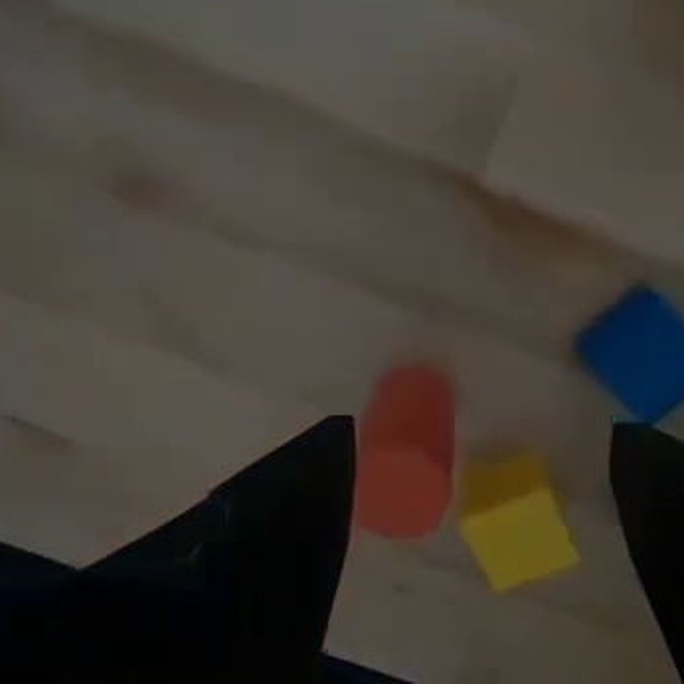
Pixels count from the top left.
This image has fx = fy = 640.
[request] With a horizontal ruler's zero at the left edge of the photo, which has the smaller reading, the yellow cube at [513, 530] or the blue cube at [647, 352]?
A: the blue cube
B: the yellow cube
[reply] B
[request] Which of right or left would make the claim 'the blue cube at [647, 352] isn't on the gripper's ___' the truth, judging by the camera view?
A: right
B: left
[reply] B
